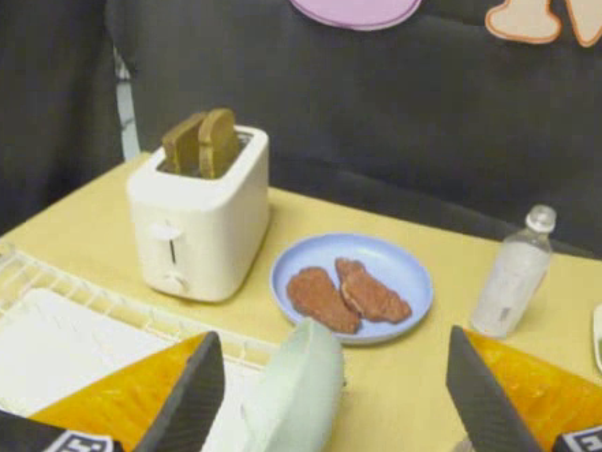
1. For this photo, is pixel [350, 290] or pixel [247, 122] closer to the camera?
Pixel [350, 290]
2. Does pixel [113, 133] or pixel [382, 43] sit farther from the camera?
Pixel [113, 133]
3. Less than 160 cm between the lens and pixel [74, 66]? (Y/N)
Y
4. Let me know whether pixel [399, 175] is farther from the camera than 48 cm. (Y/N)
Y
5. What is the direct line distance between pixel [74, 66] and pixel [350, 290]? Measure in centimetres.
Around 74.0 cm
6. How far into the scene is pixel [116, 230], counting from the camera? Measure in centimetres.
Around 64.7 cm
